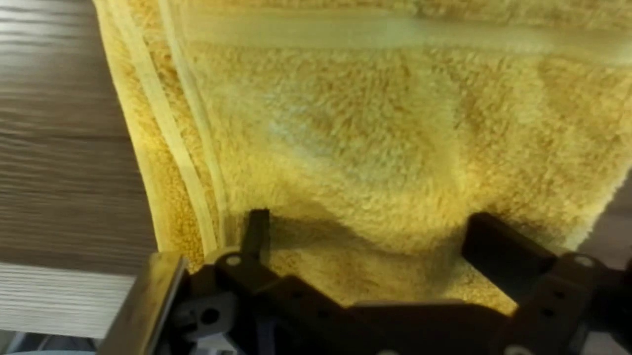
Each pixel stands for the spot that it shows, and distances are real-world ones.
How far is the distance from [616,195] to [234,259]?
151 mm

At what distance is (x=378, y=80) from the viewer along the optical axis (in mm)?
119

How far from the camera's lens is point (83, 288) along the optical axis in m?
0.212

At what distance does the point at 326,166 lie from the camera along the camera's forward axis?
134 mm

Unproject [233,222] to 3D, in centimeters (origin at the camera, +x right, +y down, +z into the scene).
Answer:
(-3.4, 1.8, 14.7)

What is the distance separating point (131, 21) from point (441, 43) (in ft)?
0.322

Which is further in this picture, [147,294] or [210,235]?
[210,235]

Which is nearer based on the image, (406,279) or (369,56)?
(369,56)

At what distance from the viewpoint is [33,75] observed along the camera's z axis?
0.447ft

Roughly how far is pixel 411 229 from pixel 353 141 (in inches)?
1.73

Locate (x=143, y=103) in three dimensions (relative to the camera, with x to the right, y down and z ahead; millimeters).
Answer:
(-61, -26, 127)

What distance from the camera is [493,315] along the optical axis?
0.089m

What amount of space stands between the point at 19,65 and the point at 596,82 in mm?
201

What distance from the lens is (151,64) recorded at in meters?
0.120

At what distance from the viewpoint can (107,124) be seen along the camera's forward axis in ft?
0.474

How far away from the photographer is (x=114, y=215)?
0.175 meters

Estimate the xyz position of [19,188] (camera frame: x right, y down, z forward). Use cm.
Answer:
(-13.9, 0.4, 17.0)

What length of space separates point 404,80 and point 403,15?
20 mm

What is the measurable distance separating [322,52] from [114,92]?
0.080m

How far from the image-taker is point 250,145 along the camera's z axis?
13.3 centimetres
